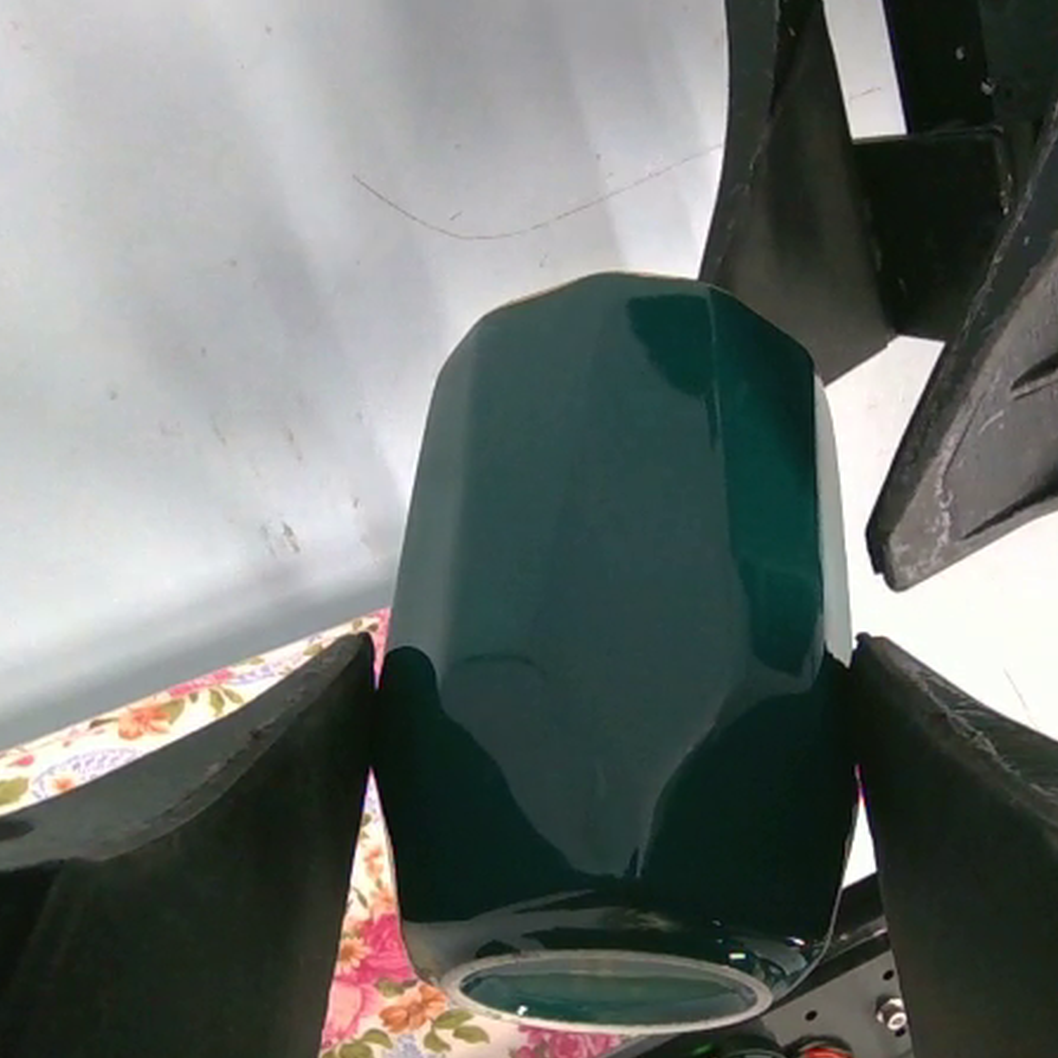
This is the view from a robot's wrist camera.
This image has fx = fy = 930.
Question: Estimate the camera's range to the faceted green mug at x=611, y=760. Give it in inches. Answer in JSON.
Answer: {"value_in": 4.5}

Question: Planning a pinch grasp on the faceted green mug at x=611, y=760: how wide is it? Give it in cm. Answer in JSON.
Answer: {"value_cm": 6.7}

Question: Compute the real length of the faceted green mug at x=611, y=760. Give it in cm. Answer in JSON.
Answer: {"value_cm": 11.9}

